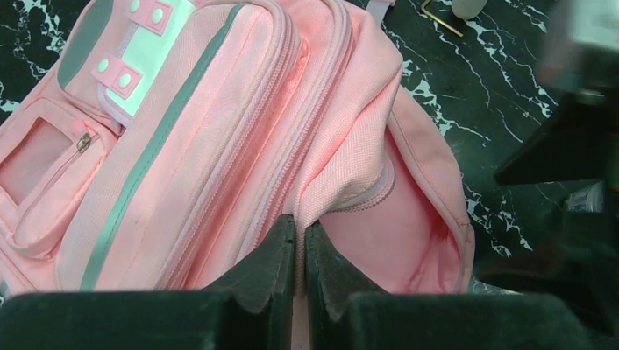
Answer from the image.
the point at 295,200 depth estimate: 13.9 cm
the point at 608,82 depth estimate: 13.1 cm
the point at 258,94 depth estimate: 15.8 cm
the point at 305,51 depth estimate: 17.3 cm
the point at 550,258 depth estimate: 18.7 cm
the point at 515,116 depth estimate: 39.6 cm
